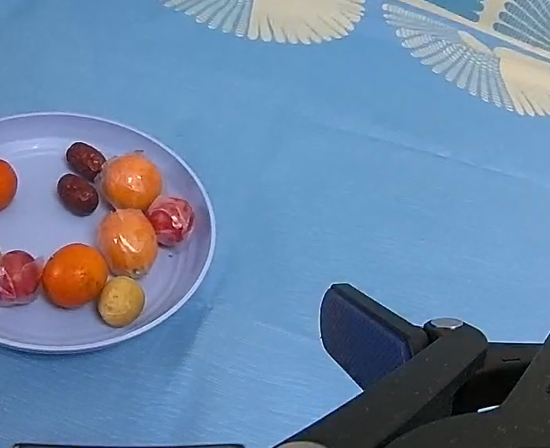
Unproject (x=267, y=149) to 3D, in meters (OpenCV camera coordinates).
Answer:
(-0.006, -0.058, 0.465)

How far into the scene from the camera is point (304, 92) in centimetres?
52.8

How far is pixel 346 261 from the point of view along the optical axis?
1.314 feet

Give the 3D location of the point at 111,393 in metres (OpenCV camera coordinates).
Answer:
(-0.081, 0.090, 0.292)

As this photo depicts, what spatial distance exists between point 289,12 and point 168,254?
0.373 m

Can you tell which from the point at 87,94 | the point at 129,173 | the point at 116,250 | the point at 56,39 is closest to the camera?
the point at 116,250

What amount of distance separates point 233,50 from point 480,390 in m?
0.506

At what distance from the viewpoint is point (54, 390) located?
0.283m

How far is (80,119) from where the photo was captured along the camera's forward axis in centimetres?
40.0

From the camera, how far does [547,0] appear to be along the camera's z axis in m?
0.654

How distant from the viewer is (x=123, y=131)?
0.405 m

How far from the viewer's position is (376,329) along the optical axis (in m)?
0.116

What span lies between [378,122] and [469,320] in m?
0.209

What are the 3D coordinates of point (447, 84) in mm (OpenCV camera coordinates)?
(186, -139, 593)

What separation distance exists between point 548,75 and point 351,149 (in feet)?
1.146

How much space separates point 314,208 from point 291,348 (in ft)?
0.405

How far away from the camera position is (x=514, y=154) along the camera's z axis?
534mm

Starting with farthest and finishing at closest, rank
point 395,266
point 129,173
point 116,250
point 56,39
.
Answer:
point 56,39, point 395,266, point 129,173, point 116,250

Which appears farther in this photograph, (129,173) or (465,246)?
(465,246)

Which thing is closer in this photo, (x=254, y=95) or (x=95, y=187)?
(x=95, y=187)

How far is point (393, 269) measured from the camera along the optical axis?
0.407 metres

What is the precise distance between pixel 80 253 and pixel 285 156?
0.202 meters

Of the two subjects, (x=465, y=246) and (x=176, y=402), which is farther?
(x=465, y=246)
